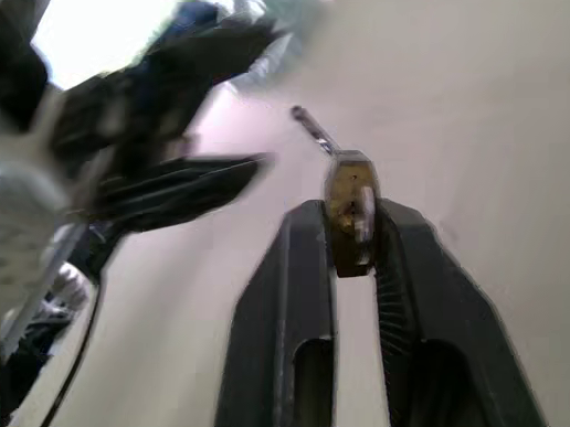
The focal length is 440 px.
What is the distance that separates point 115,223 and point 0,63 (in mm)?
74

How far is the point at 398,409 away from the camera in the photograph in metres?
0.066

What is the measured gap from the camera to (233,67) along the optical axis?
0.601 ft

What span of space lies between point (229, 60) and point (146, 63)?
34 mm

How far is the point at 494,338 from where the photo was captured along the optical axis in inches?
2.40

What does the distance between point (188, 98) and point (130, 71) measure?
1.10 inches

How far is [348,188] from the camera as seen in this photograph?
92 millimetres

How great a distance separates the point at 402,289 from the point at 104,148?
151 millimetres

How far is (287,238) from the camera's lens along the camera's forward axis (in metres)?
0.078

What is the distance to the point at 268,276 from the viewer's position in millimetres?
72

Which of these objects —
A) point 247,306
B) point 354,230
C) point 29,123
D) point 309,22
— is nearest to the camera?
point 247,306

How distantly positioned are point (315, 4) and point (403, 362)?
1.651 ft

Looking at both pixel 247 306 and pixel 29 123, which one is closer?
pixel 247 306

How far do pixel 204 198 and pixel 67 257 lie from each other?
0.283 feet

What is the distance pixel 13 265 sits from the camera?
197 mm

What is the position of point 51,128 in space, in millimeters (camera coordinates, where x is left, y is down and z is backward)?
(92, -34, -172)

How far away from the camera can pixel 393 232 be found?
0.079 meters

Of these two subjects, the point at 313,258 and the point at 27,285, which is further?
the point at 27,285

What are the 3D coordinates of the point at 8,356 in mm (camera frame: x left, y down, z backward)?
(145, 75, -232)

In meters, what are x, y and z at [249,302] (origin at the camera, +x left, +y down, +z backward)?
(0.006, 0.014, -0.069)

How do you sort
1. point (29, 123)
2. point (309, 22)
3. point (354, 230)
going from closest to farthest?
point (354, 230) → point (29, 123) → point (309, 22)

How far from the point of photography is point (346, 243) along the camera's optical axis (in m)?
0.089
